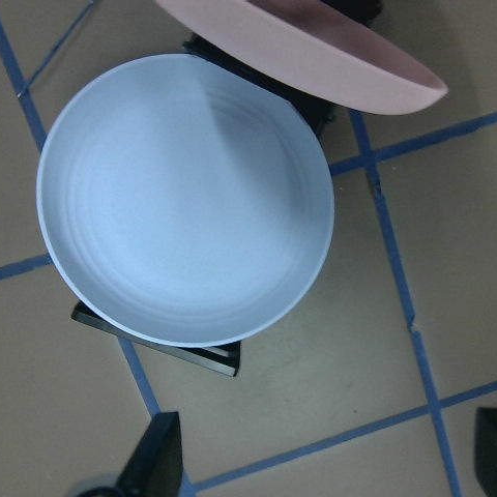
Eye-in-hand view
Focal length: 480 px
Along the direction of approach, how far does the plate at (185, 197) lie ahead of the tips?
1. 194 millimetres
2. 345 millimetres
1
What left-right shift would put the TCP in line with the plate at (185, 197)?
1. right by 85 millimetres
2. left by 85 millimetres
2
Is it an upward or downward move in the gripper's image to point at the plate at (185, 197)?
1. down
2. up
2
